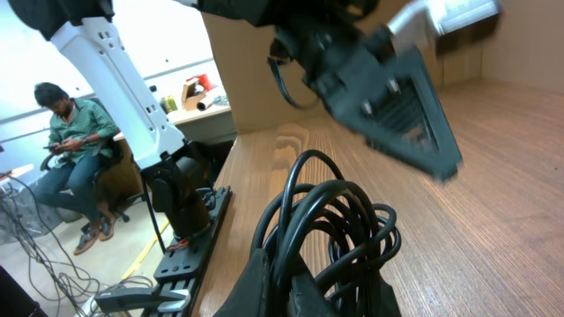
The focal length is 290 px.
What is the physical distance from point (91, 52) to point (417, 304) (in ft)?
1.50

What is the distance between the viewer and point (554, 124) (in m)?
0.52

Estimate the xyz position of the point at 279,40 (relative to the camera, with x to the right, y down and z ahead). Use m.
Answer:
(0.001, -0.110, 0.266)

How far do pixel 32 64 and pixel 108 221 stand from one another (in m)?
1.45

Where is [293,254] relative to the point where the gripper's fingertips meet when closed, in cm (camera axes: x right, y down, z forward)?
(0.4, -0.6, -1.1)

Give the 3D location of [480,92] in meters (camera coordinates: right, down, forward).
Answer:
(0.525, -0.169, 0.736)

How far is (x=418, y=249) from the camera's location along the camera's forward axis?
1.148 ft

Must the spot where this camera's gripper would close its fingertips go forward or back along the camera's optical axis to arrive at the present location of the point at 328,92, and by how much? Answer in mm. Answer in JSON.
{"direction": "forward", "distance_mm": 101}

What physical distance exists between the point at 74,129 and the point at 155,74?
0.75 meters

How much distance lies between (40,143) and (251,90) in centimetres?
266.3

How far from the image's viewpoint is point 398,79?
174 millimetres

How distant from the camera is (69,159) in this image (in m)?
2.12

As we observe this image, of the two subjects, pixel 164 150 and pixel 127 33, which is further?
pixel 127 33

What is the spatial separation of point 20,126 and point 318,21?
10.634 feet

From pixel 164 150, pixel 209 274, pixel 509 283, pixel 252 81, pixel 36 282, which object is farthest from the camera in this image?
pixel 36 282

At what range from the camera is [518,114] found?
58.4cm

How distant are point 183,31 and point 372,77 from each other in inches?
89.97

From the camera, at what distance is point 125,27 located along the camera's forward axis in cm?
208.7

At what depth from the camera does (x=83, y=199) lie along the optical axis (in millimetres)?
2064

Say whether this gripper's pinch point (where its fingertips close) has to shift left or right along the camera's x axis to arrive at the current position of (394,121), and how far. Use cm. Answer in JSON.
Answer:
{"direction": "right", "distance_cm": 7.3}

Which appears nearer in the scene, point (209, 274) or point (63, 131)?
point (209, 274)

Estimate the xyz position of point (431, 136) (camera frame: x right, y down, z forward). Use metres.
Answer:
(0.092, -0.013, 0.172)

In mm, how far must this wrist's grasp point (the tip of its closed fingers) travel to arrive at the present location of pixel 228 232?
412

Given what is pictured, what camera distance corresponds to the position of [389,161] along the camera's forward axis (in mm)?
553

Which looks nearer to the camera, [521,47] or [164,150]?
[164,150]

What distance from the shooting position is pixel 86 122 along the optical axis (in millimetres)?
2174

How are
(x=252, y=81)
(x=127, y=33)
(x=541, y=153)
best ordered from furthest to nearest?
(x=127, y=33) > (x=252, y=81) > (x=541, y=153)
